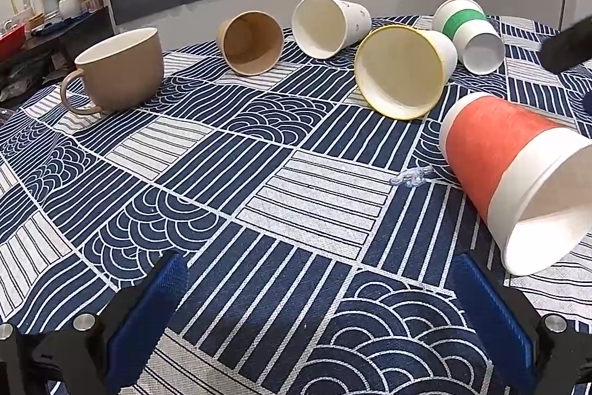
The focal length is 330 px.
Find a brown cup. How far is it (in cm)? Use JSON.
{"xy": [252, 37], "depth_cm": 35.4}
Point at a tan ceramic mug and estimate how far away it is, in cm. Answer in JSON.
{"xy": [121, 68], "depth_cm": 27.1}
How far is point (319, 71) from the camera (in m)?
0.345
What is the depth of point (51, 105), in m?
0.358
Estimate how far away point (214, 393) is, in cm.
10.3
